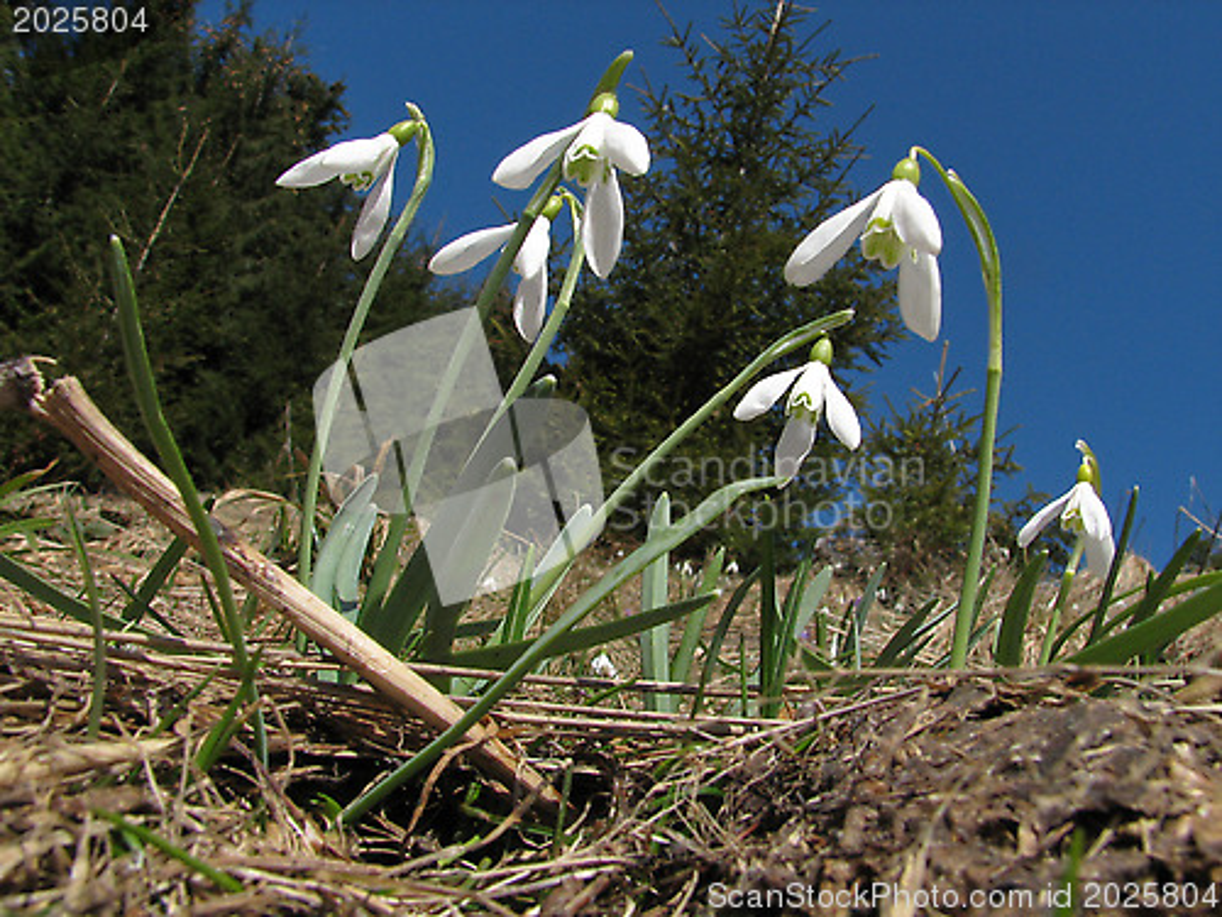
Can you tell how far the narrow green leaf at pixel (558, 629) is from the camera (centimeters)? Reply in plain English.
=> Looks like 15.2 centimetres.
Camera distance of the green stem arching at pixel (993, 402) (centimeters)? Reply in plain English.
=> Its depth is about 17.5 centimetres.
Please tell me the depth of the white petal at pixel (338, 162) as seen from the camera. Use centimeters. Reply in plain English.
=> Looks like 19.8 centimetres.
